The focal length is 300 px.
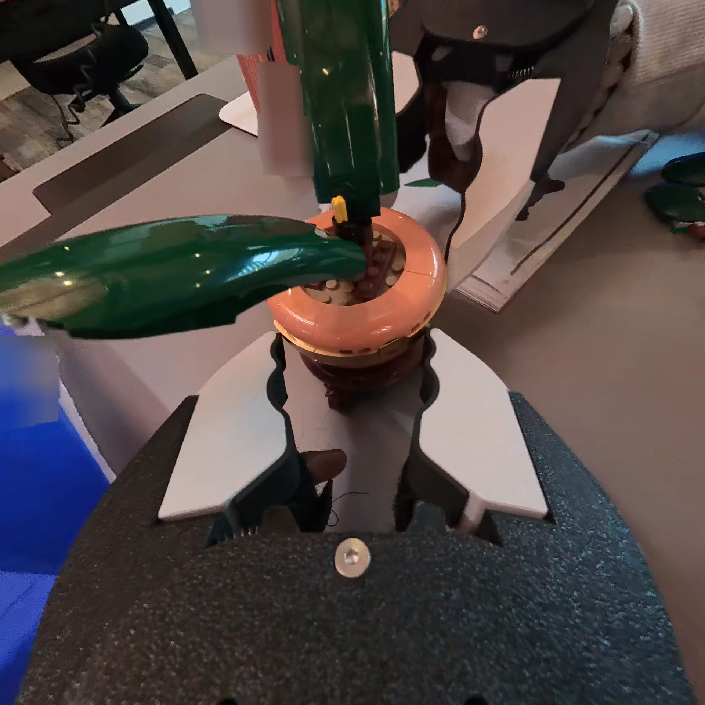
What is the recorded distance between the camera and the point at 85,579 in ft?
0.167

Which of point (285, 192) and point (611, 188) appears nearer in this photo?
point (611, 188)

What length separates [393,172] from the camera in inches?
4.00

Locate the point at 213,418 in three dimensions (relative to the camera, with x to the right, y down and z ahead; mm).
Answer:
(-39, 18, 82)

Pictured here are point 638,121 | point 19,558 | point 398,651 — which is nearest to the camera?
point 398,651

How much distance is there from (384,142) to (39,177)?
0.509 m

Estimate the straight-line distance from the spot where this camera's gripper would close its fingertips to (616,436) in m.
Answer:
0.139

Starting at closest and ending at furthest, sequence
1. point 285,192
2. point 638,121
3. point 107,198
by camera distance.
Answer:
1. point 638,121
2. point 285,192
3. point 107,198

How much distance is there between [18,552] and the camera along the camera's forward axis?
3.50 inches

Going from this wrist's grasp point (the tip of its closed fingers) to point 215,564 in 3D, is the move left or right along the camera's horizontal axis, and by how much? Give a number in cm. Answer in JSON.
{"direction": "left", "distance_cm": 2.3}

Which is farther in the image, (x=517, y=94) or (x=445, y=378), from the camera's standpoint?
(x=517, y=94)

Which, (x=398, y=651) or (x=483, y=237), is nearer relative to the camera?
(x=398, y=651)

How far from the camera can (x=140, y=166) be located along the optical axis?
0.346 meters

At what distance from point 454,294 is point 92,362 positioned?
262 mm

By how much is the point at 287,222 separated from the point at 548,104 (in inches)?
5.01

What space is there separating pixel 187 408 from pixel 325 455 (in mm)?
85

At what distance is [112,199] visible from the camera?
12.56 inches

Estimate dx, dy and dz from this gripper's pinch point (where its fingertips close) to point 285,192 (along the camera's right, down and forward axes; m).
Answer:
(-0.064, -0.143, 0.136)

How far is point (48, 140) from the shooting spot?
6.873 feet

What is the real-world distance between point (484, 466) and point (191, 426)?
0.247 feet

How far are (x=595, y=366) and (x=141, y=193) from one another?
0.429 m

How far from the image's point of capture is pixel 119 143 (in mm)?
382

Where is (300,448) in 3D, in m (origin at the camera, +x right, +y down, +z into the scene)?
(-0.029, 0.054, 0.165)

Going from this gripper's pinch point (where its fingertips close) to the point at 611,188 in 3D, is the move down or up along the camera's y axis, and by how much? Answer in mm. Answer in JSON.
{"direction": "up", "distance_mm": 114}

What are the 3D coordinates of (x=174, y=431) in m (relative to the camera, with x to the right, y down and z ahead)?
(-0.047, 0.021, 0.079)

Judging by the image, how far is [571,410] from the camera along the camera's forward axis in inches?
6.06

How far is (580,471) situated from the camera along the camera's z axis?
67 mm
